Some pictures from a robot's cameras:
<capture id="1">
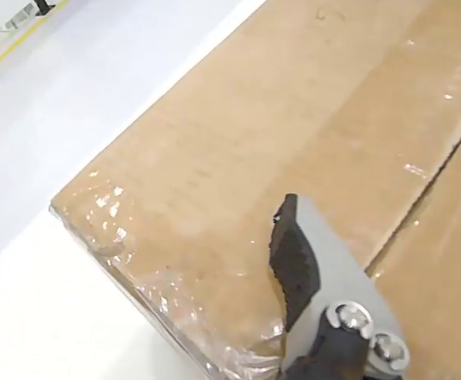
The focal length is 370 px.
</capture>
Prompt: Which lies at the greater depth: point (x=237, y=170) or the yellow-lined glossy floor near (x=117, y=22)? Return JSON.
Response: {"answer": "yellow-lined glossy floor near (x=117, y=22)"}

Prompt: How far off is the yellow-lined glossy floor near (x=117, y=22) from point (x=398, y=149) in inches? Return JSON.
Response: {"answer_in": 97.7}

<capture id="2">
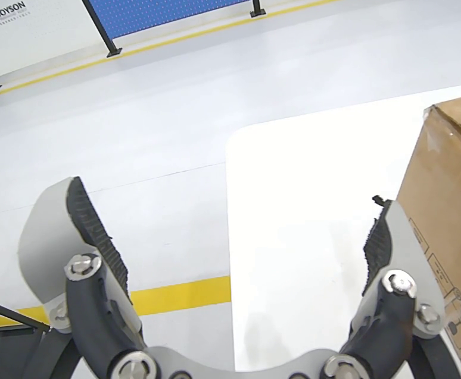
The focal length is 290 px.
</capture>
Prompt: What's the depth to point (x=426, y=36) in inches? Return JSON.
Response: {"answer_in": 72.5}

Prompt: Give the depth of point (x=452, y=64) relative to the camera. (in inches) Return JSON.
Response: {"answer_in": 63.5}

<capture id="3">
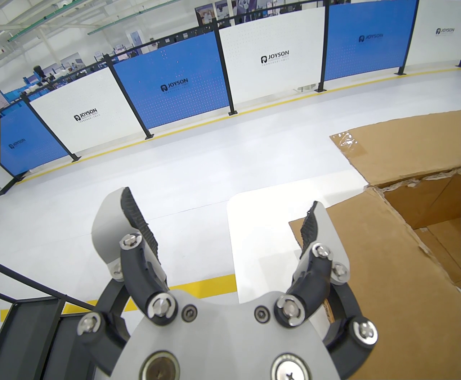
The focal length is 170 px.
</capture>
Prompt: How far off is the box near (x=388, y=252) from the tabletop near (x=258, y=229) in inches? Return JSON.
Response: {"answer_in": 9.9}

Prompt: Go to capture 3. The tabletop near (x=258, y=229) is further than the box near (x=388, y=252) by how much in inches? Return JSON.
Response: {"answer_in": 9.1}

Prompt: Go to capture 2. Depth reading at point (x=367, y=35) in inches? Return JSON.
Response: {"answer_in": 78.6}

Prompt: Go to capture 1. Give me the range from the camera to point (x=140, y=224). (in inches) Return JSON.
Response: {"answer_in": 4.9}

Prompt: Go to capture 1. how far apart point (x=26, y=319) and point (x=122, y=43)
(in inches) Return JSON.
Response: {"answer_in": 81.9}

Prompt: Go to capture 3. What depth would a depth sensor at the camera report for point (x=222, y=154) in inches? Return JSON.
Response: {"answer_in": 80.1}

